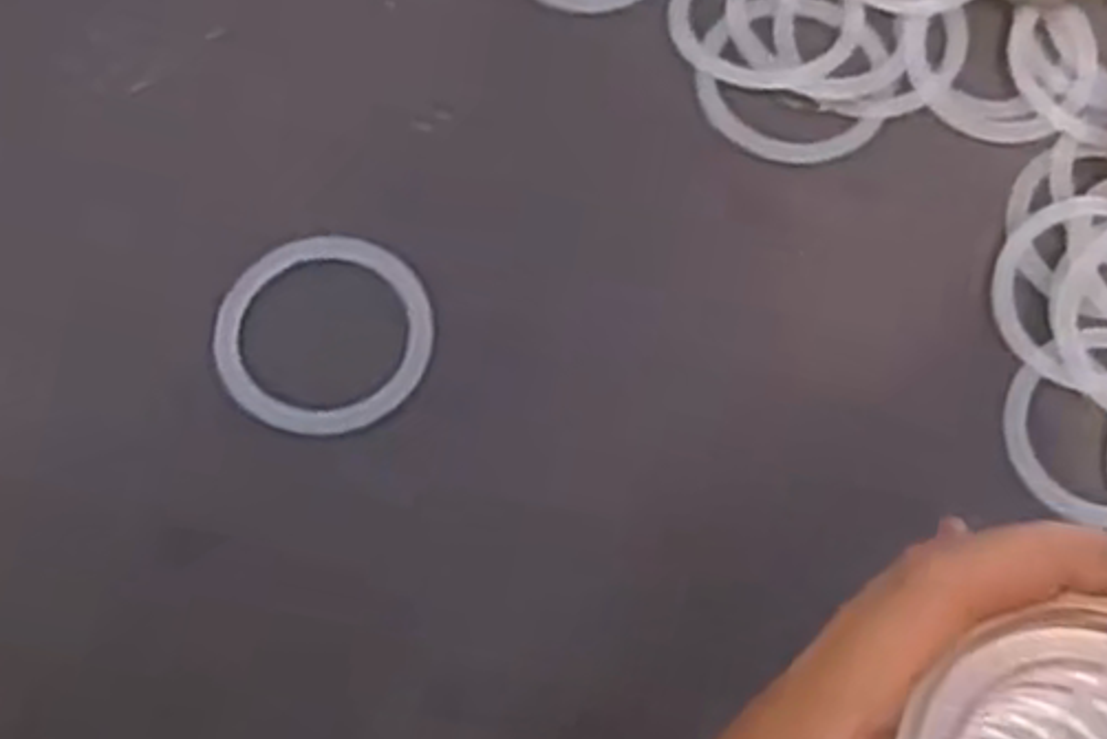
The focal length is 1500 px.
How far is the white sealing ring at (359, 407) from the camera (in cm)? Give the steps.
Edges: (212, 336), (435, 336)
Actual size ≈ 6.2 cm
Size in the image = 435 - 212 = 223 px
Depth = focal length × actual size / size in the image = 1500 × 6.2 / 223 = 41.7 cm
